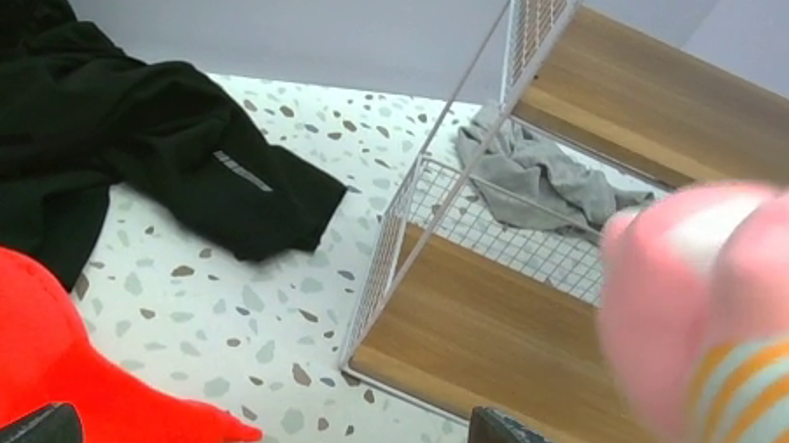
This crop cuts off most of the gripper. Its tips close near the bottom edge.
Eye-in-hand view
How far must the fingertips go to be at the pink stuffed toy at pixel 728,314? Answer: 0.142 m.
